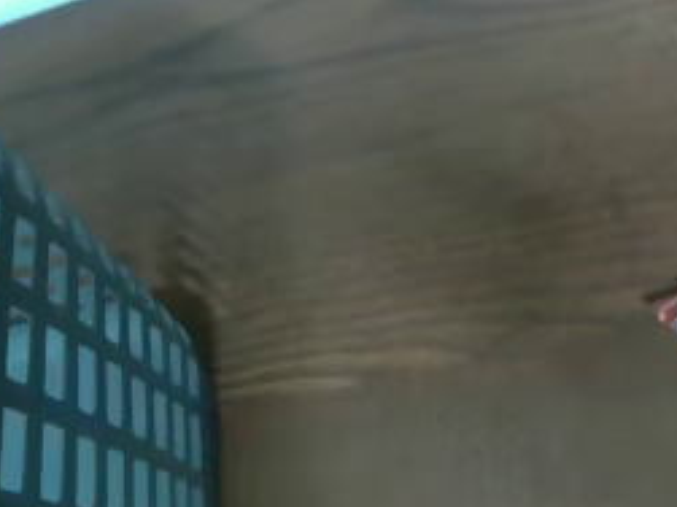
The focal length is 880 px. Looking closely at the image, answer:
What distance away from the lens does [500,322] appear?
482 millimetres

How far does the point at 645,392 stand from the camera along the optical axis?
1.450 ft

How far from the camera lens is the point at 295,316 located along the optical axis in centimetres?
52.5

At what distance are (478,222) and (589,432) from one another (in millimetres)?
134

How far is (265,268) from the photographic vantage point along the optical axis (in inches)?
21.43

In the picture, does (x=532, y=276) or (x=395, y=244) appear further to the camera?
(x=395, y=244)

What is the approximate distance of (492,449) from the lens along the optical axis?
457 millimetres

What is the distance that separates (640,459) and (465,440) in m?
0.088

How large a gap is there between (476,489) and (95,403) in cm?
20.0

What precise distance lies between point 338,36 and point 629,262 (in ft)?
0.834

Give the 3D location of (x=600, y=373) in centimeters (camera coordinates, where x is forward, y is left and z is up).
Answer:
(45.3, -13.5, -6.1)

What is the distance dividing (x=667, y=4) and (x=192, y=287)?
0.342 meters

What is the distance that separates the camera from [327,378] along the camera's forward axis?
0.503 meters

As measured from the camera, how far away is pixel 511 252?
49.5 centimetres

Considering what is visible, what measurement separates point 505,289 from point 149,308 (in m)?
0.193

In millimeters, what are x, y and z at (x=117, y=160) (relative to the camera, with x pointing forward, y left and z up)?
(621, 156, 66)

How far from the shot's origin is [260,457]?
0.498 metres

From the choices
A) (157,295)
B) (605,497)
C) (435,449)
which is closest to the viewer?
(605,497)

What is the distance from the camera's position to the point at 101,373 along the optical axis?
0.371 meters

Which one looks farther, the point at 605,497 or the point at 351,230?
the point at 351,230

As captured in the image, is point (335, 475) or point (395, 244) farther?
point (395, 244)

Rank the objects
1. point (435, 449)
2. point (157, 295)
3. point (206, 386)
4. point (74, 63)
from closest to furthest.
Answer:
point (435, 449)
point (206, 386)
point (157, 295)
point (74, 63)

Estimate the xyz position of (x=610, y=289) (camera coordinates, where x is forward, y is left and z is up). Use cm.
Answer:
(46.8, -14.6, -1.9)
